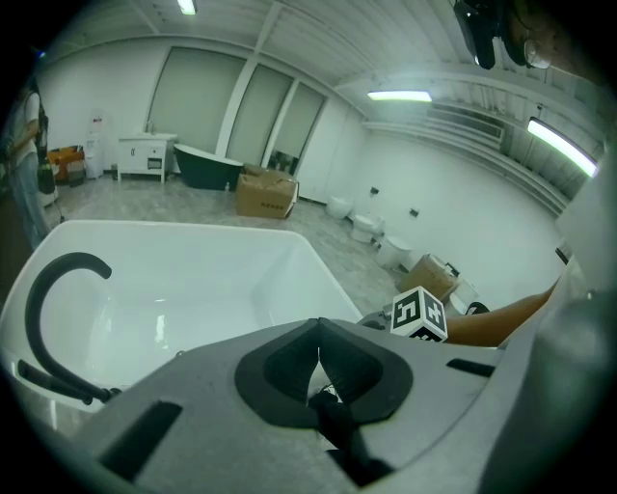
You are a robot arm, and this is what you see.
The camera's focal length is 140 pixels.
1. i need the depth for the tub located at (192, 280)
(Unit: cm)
The depth is 67.7 centimetres.
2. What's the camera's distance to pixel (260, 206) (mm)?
Roughly 2075 millimetres from the viewpoint.
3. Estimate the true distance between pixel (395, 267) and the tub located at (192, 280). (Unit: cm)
Around 308.9 centimetres, point to point.
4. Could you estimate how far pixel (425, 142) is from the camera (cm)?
230.4 centimetres or so.
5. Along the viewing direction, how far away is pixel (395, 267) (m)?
About 2.693 metres.
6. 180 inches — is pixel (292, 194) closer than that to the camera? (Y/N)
Y.
